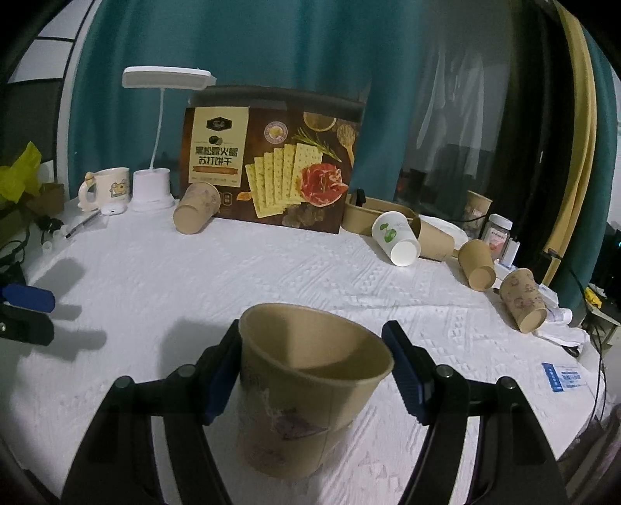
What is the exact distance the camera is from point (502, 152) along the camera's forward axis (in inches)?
31.76

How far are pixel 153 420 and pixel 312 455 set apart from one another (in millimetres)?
115

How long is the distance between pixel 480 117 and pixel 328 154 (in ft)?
3.955

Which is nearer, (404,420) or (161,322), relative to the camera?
(404,420)

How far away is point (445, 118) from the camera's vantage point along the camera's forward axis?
0.991 metres

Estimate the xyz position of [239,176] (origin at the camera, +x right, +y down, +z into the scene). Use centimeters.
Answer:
(-13.7, -15.4, 40.2)

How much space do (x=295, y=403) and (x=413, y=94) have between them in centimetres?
55.6

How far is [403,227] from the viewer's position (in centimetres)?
37.5

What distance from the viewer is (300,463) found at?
83 millimetres

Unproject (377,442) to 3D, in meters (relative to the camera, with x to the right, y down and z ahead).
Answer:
(0.045, 0.130, 0.129)

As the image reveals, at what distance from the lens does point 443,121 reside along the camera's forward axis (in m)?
0.999

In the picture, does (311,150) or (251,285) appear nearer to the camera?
(251,285)

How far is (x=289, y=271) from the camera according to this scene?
12.30 inches

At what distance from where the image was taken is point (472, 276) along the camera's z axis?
33.9 centimetres

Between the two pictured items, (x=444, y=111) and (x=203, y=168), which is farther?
(x=444, y=111)

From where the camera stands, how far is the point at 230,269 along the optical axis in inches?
11.50

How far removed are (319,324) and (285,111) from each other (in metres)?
0.370

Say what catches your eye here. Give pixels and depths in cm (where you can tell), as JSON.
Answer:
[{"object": "cracker box", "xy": [272, 159], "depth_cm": 39.1}, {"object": "tipped white cup", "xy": [396, 239], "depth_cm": 36.1}, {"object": "tipped tan cup", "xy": [194, 210], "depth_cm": 33.7}, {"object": "tan paper cup", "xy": [307, 400], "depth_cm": 7.0}, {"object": "mug", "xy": [109, 190]}]
